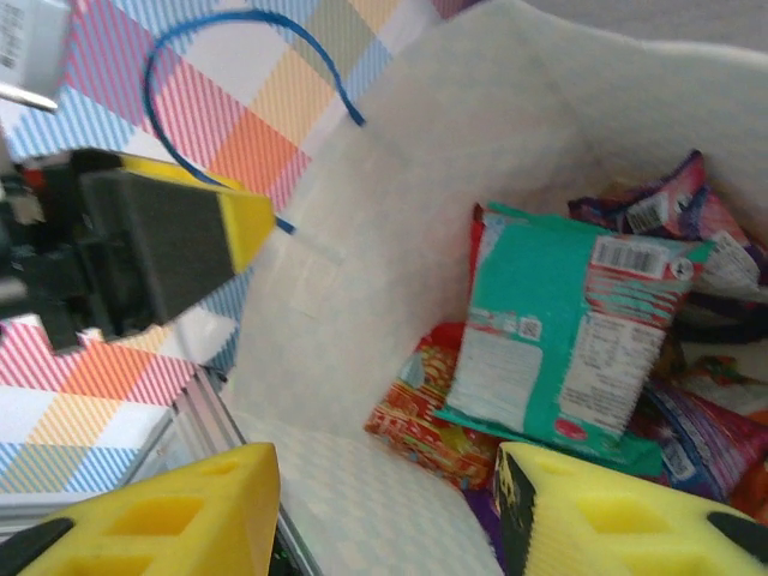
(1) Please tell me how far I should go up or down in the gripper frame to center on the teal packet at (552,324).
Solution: down 69mm
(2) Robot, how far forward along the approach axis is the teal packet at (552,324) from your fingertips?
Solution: about 174mm
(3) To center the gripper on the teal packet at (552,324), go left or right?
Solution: right
